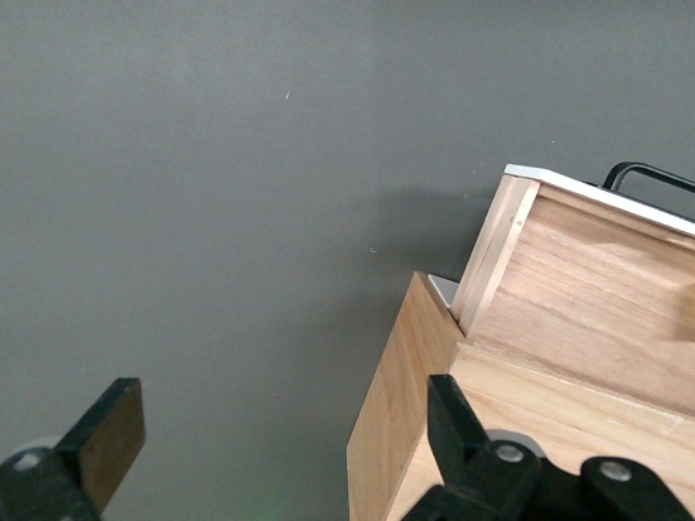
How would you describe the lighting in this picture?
Soft and fairly dim, with faint shadows

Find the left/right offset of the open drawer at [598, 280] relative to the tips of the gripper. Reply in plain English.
I'd say 27.5 cm right.

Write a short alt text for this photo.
Robot gripper above a small wooden cabinet on grey

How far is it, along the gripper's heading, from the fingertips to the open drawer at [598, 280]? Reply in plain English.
29.5 cm along the approach axis.

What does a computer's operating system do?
It manages the hardware and lets other programs run on it.

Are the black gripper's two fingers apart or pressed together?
The two fingers are apart.

